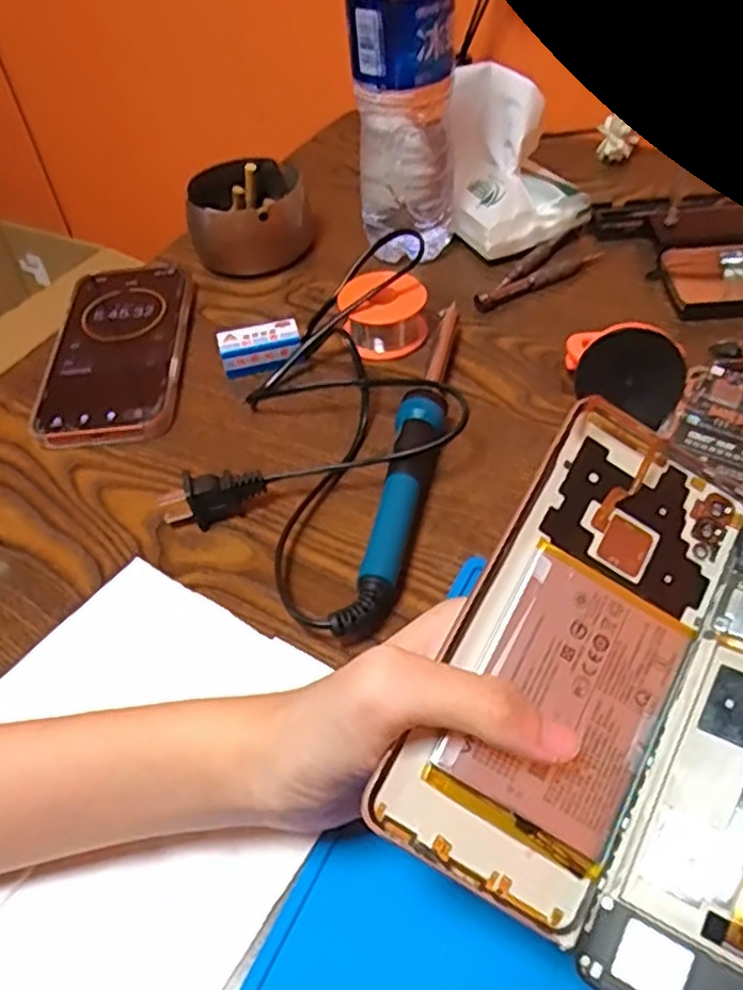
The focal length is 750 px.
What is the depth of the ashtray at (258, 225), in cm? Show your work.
Edge pixels: (186, 218), (313, 218)
Actual size across the view ≈ 9.2 cm
Size in the image = 313 − 186 = 127 px
Distance = focal length × actual size / size in the image = 750 × 9.2 / 127 = 54.3 cm
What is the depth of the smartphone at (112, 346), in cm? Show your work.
Edge pixels: (112, 271), (112, 444)
Actual size across the view ≈ 11.1 cm
Size in the image = 444 − 271 = 173 px
Distance = focal length × actual size / size in the image = 750 × 11.1 / 173 = 48.1 cm
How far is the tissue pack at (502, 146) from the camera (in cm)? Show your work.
Edge pixels: (493, 61), (493, 262)
Actual size across the view ≈ 14.0 cm
Size in the image = 262 − 61 = 201 px
Distance = focal length × actual size / size in the image = 750 × 14.0 / 201 = 52.2 cm
